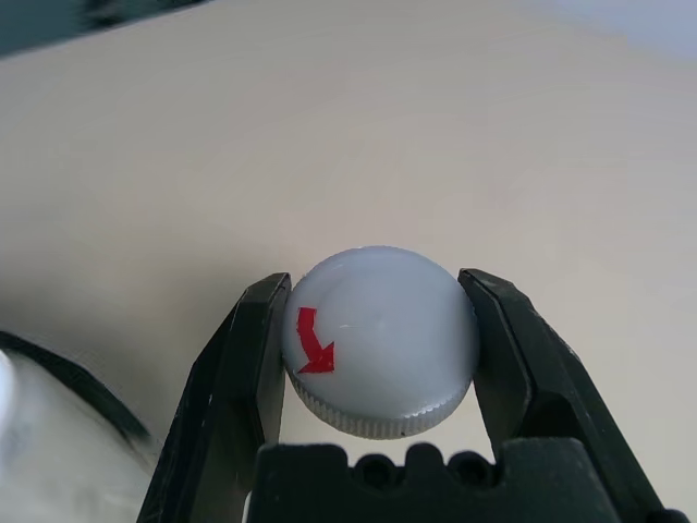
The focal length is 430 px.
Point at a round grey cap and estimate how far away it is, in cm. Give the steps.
Pixel: (378, 339)
Edge pixels: (282, 343), (477, 343)
Span in pixels = 477 − 282 = 195 px
Actual span ≈ 4.9 cm
Depth = focal length × actual span ÷ span in pixels = 430 × 4.9 ÷ 195 = 10.8 cm
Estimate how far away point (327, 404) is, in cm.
10.0
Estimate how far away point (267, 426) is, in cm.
8.8
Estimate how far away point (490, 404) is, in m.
0.099
